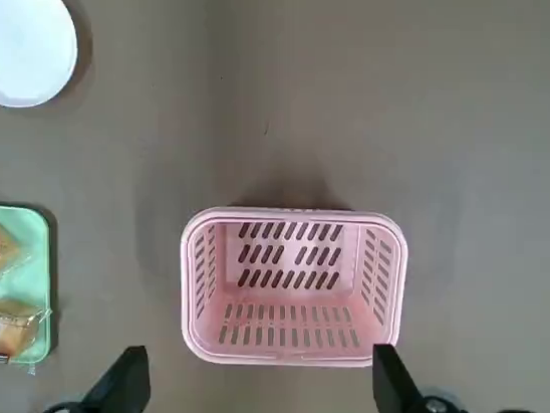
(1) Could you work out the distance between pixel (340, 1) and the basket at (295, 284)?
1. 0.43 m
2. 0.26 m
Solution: 1
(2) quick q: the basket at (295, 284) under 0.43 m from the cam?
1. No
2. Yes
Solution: 1
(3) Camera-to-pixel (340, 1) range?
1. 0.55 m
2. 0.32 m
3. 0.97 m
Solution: 1
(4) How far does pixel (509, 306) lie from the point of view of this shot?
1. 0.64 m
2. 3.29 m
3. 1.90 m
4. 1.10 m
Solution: 1
